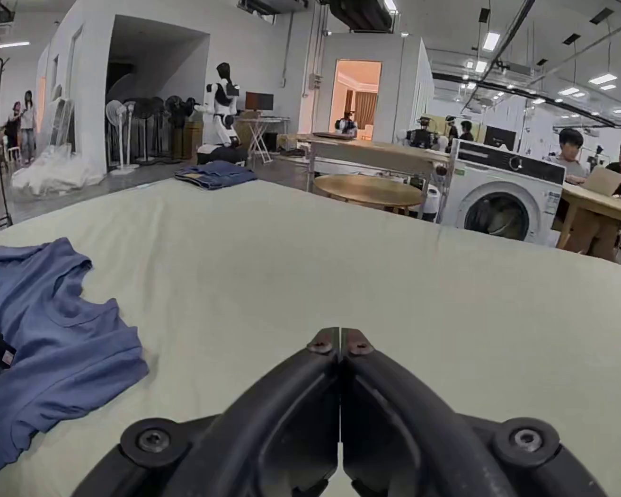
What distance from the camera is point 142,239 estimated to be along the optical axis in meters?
0.522

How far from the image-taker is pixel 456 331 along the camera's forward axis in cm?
36.1

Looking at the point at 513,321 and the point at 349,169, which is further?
the point at 349,169

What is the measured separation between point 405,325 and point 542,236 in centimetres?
120.3

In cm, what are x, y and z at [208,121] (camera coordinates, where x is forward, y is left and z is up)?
(434.7, 193.4, 225.0)

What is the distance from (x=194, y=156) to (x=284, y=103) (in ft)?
8.276

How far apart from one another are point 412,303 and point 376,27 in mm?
6373

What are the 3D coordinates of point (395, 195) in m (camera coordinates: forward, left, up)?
(1.596, -0.529, 0.324)

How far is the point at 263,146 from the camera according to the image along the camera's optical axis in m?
4.608

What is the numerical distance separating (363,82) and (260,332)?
692.8 cm

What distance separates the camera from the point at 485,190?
1.067 meters

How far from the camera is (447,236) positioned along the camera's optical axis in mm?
717

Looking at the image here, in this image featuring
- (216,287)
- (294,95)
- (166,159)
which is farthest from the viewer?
(294,95)

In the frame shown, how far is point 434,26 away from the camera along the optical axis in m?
5.712

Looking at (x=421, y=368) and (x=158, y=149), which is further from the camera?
(x=158, y=149)

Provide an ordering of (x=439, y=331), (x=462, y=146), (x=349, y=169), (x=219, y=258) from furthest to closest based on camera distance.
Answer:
1. (x=349, y=169)
2. (x=462, y=146)
3. (x=219, y=258)
4. (x=439, y=331)

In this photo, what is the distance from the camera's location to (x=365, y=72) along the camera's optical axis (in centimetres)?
551.3

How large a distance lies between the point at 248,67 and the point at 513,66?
24.674 feet

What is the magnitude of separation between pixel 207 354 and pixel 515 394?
0.384m

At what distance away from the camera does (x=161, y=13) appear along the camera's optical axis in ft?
8.721

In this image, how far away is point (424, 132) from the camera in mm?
2289

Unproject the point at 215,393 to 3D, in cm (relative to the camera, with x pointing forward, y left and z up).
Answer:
(25.6, 10.4, -15.7)

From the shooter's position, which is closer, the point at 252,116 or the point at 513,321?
the point at 513,321
